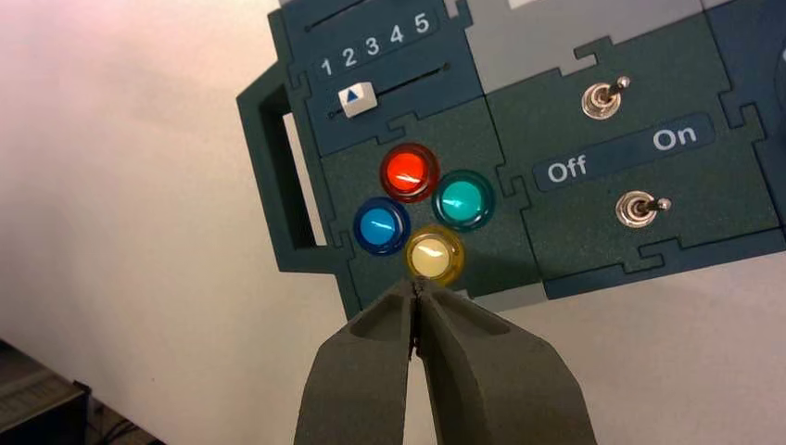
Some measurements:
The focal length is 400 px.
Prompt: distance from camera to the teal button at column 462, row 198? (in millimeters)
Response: Approximately 199 mm.

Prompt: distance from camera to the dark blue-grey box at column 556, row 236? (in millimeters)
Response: Approximately 191 mm.

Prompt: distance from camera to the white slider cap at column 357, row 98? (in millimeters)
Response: Approximately 208 mm.

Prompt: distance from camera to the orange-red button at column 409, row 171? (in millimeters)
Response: Approximately 208 mm.

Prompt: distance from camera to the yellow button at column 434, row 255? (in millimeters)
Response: Approximately 205 mm.

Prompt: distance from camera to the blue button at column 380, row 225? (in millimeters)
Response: Approximately 212 mm.

